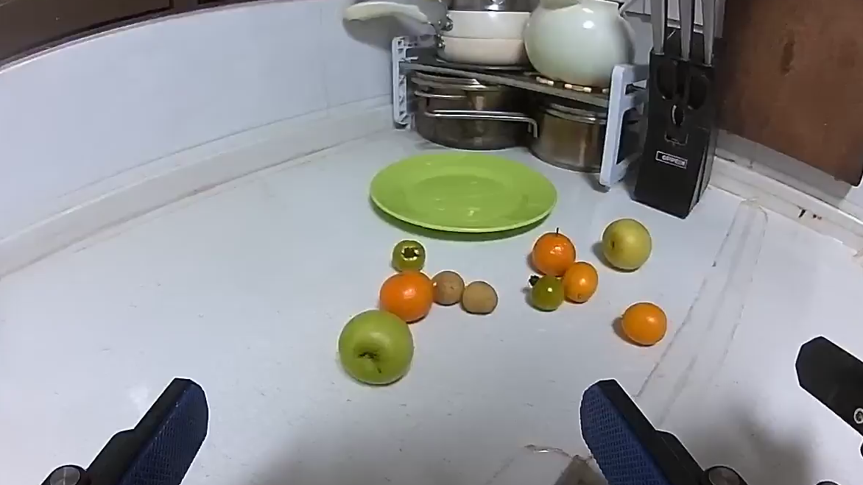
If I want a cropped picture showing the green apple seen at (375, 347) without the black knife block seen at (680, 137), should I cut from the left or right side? right
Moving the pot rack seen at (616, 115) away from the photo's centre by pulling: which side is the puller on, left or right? right
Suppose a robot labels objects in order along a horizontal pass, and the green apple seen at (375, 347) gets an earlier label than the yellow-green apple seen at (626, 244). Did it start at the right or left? left
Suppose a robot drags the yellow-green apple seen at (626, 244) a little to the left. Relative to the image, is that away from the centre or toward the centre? toward the centre
